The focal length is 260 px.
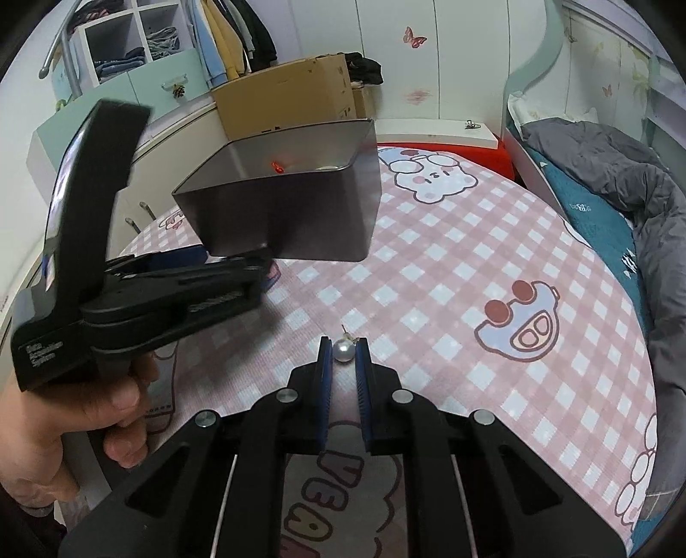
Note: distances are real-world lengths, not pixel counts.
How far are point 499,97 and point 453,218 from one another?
1.467 metres

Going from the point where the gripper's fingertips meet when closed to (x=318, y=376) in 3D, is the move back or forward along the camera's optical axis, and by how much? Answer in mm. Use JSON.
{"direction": "back", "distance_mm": 38}

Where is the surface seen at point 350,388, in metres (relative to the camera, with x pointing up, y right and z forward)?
(-0.054, 0.004, 0.124)

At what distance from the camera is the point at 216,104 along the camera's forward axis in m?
0.784

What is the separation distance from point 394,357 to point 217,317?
0.088 meters

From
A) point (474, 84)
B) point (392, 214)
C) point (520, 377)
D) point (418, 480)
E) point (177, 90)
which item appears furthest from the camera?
point (474, 84)

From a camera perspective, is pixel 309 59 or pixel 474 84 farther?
pixel 474 84

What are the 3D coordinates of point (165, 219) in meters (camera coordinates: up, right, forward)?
(0.079, -0.233, 0.288)

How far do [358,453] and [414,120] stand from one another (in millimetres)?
1526

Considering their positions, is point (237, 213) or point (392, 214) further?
point (392, 214)

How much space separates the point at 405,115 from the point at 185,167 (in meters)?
1.179

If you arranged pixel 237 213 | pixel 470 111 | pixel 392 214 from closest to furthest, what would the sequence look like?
pixel 237 213 → pixel 392 214 → pixel 470 111

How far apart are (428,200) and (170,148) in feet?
2.791

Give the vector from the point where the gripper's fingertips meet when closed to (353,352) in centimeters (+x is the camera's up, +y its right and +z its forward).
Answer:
(-0.1, 0.5, 0.3)

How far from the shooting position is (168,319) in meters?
0.085

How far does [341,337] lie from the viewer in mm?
143

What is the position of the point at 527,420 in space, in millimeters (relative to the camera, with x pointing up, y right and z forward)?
(-69, 90, 92)

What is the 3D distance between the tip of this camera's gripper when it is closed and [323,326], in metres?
0.026

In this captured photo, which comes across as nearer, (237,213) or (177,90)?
(237,213)

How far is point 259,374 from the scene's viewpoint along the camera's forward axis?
13.6 cm

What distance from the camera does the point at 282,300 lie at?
0.167m

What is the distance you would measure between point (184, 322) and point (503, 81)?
64.65 inches

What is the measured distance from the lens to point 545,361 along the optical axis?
10.8 cm

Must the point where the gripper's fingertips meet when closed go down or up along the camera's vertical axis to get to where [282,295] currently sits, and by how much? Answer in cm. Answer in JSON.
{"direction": "up", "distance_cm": 2.6}

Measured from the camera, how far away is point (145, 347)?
0.076 m

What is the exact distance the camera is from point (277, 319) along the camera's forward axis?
15.9 centimetres

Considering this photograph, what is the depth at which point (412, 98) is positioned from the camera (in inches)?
46.49
